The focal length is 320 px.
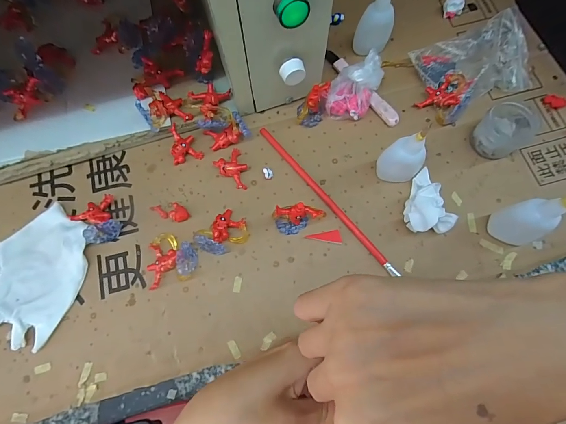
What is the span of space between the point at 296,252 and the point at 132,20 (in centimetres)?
37.4

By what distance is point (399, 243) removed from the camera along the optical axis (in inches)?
13.97

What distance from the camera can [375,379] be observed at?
0.424 ft

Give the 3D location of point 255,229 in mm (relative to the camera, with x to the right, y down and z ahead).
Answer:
(-31, 20, 366)

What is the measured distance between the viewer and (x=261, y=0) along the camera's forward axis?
0.900 feet

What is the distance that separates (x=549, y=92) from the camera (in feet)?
1.368

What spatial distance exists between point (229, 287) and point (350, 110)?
9.88 inches

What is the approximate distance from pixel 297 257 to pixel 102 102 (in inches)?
11.90

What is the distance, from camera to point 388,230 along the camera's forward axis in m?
0.360

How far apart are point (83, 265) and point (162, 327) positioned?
4.35 inches

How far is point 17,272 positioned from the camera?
35.1cm

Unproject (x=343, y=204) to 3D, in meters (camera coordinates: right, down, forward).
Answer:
(0.070, -0.009, 0.373)

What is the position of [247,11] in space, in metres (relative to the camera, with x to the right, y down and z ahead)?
(-0.030, -0.172, 0.277)

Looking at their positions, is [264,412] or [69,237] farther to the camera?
[69,237]

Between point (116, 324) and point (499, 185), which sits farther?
point (499, 185)

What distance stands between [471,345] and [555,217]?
0.250 meters

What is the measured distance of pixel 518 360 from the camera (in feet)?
0.387

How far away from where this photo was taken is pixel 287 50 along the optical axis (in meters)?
0.335

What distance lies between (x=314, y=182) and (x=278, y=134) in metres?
0.078

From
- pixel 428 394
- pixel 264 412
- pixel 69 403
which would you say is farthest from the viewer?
pixel 69 403

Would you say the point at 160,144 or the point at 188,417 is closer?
the point at 188,417

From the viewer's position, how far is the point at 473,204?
368 millimetres

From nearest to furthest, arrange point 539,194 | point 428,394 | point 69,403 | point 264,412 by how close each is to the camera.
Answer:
point 428,394, point 264,412, point 69,403, point 539,194
